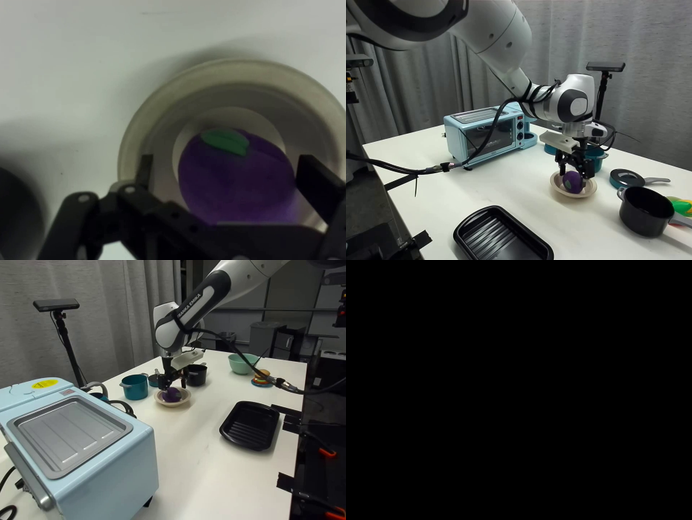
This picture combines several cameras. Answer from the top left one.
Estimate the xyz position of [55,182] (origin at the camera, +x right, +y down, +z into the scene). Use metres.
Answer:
(-0.101, 0.045, 0.226)

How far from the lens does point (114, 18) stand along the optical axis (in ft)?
0.61

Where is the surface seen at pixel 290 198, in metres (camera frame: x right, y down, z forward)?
(0.067, 0.039, 0.151)

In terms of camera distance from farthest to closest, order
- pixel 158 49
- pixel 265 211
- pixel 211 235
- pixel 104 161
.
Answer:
pixel 104 161
pixel 158 49
pixel 265 211
pixel 211 235

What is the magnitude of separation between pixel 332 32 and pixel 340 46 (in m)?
0.01

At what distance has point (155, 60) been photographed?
191 millimetres

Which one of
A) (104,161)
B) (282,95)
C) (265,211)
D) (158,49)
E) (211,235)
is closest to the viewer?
(211,235)

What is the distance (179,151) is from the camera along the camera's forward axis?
209mm

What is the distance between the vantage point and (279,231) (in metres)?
0.09

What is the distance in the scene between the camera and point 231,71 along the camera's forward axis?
16.3 centimetres

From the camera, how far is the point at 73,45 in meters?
0.19

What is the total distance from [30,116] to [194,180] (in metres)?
0.14

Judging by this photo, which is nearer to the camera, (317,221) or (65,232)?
(65,232)

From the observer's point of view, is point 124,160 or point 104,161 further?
point 104,161

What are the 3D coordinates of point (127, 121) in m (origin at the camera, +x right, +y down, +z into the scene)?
(-0.036, -0.007, 0.206)

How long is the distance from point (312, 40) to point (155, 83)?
11.2 cm

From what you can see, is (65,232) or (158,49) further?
(158,49)

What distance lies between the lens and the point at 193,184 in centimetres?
15.9

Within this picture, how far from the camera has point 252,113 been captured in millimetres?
196

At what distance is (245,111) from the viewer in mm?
196

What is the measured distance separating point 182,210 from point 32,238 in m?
0.17

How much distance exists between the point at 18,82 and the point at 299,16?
208 mm
